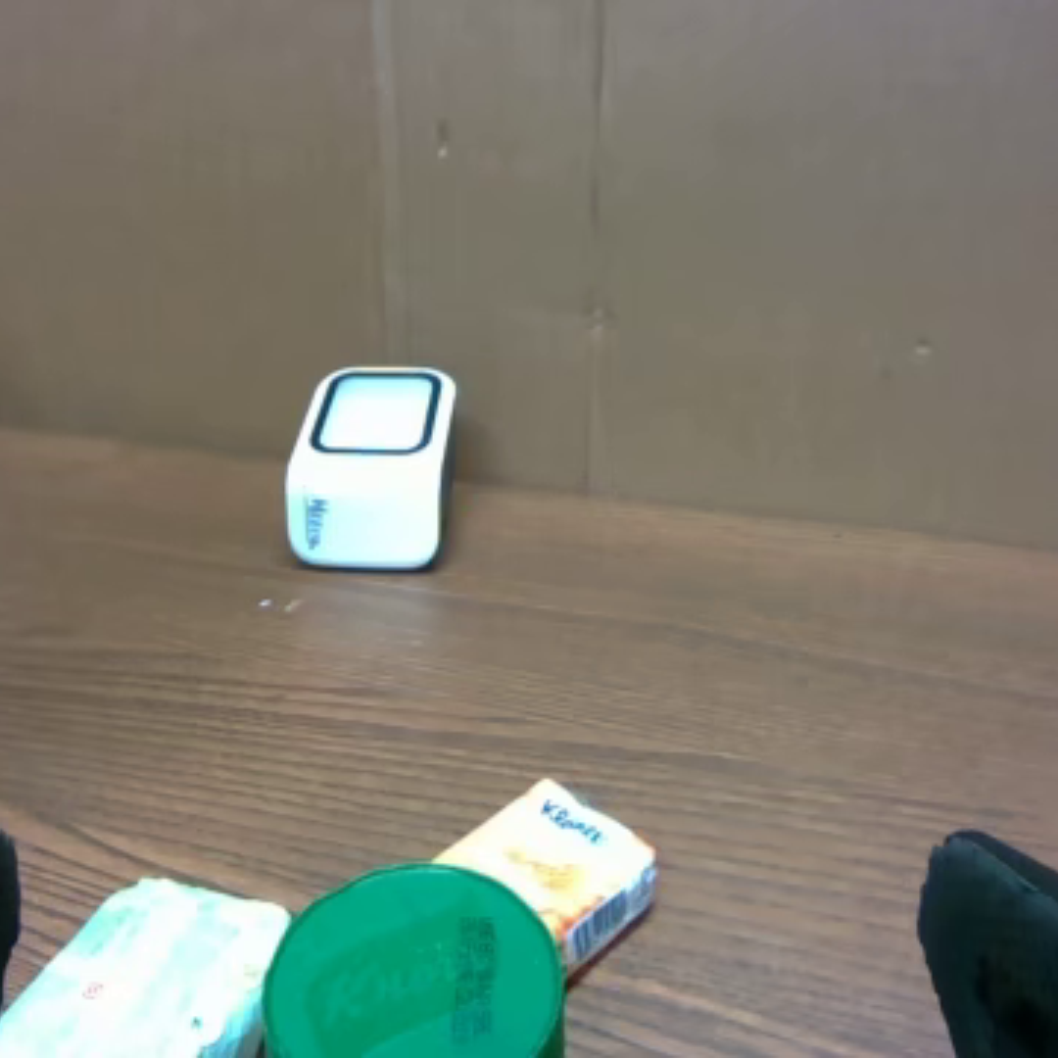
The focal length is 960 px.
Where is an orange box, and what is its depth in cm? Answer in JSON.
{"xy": [551, 865], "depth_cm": 31.2}
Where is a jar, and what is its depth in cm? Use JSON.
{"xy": [415, 965], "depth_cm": 20.8}
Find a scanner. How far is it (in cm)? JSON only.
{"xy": [377, 465], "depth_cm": 54.1}
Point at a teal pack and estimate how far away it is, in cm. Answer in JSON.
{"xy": [142, 965], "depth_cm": 27.9}
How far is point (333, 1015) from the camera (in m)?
0.20
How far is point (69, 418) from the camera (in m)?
0.81
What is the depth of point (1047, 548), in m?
0.56
